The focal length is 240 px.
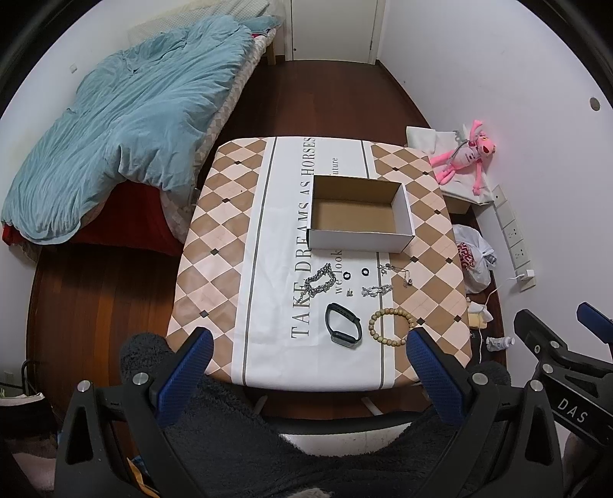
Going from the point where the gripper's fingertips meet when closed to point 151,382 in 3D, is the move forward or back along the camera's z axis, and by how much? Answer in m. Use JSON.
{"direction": "back", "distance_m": 0.066}

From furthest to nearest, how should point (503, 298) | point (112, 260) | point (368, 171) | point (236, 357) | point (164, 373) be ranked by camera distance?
point (112, 260), point (503, 298), point (368, 171), point (236, 357), point (164, 373)

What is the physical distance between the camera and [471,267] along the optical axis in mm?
714

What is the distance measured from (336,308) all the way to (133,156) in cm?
53.1

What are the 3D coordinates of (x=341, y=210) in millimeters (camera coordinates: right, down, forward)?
(67, -100, 461)

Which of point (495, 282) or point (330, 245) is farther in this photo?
point (495, 282)

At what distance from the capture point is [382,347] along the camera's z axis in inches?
14.17

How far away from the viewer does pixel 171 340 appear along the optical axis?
35.4 cm

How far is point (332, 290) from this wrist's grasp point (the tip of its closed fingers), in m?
0.273

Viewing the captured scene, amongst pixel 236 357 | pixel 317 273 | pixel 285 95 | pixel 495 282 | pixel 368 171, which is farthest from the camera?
pixel 285 95

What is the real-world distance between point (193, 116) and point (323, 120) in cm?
101.3

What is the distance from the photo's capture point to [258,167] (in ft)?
1.676

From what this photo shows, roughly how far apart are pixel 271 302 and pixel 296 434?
0.785 ft

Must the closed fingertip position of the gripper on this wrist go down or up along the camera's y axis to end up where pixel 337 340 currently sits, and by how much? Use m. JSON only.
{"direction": "down", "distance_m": 0.089}

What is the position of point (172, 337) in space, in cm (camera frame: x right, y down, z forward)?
(-24.3, 13.8, 35.6)

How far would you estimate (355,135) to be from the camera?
1.217 meters

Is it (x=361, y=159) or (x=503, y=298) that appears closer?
(x=361, y=159)

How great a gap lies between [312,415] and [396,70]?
7.857 ft

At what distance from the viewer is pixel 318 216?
45.5 cm

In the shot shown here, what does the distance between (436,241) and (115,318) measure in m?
1.209

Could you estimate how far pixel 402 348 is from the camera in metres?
0.358

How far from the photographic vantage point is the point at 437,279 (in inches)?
15.97

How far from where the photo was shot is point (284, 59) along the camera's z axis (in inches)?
68.47

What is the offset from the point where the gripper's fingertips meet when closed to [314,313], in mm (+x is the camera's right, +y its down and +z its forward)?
(12, 53, 252)

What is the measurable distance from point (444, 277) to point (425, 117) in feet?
4.475

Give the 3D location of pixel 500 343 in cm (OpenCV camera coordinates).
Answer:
(75.1, 32.3, 64.2)

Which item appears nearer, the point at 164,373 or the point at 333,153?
the point at 164,373
